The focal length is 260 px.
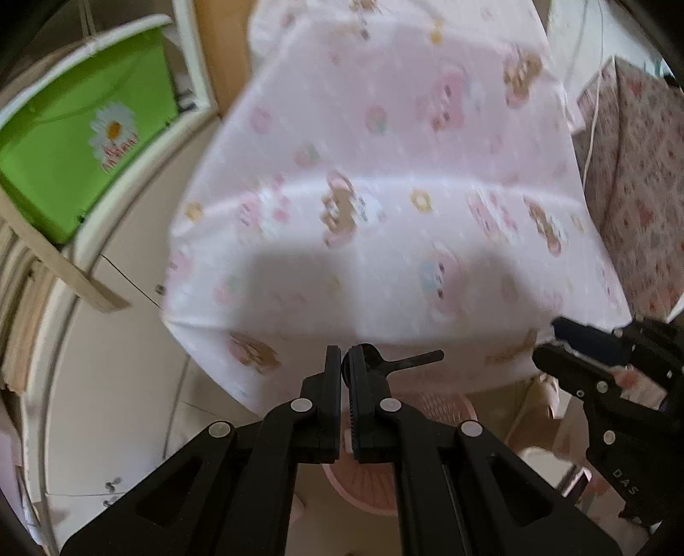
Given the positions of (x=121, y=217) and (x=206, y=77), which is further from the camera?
(x=206, y=77)

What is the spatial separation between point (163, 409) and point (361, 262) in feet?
1.882

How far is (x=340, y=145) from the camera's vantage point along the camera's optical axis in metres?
0.246

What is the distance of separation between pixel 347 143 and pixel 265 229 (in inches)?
4.88

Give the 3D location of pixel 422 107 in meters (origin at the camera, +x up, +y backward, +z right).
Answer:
(0.180, -0.212, 0.083)

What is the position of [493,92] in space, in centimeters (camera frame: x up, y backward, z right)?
(20.1, -18.3, 15.9)

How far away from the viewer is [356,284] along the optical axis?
222mm

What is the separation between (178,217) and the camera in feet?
0.861

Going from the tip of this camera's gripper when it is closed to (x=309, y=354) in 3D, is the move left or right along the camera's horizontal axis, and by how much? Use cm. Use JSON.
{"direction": "left", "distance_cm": 2.9}

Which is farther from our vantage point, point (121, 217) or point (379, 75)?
point (121, 217)

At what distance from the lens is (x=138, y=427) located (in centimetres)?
36.6

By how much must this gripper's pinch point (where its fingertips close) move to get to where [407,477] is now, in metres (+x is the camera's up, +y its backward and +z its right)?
(-0.011, 0.082, 0.016)

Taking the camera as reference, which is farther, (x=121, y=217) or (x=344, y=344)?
(x=121, y=217)

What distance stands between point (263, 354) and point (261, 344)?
0.035 meters

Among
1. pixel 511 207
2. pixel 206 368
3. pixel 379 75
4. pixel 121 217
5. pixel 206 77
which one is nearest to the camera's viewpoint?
pixel 379 75

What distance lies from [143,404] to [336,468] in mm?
412

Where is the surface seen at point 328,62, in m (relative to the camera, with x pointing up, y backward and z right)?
(0.199, -0.172, -0.010)

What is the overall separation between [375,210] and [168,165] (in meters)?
0.415

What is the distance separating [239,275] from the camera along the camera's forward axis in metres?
0.229

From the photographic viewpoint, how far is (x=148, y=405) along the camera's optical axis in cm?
40.8

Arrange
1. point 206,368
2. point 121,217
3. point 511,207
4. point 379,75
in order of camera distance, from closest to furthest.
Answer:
1. point 379,75
2. point 206,368
3. point 511,207
4. point 121,217

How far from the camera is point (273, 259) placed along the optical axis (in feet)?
0.778

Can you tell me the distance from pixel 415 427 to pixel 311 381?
42 mm

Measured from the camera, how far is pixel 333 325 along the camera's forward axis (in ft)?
0.668

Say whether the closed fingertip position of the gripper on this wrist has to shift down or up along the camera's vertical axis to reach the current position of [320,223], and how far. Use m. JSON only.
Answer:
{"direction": "up", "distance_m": 0.096}

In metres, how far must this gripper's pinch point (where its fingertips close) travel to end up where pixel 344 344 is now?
0.073

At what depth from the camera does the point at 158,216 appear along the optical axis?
0.397 metres
